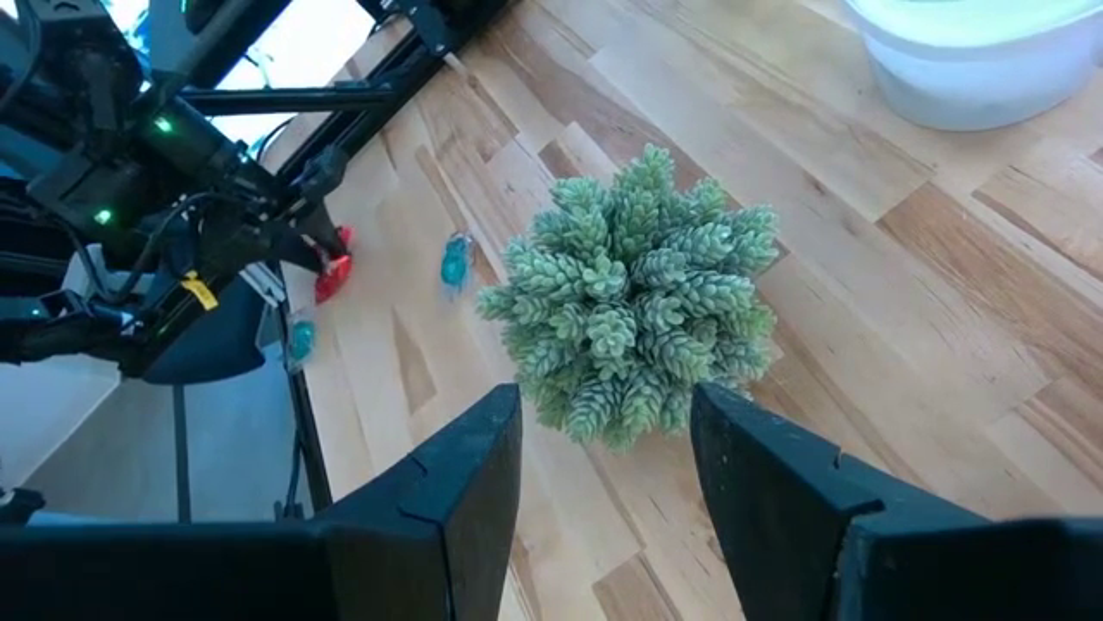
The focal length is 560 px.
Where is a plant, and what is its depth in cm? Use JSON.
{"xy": [638, 318], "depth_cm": 25.2}
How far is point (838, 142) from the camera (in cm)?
35.8
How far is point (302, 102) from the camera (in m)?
0.595
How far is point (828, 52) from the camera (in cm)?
38.6
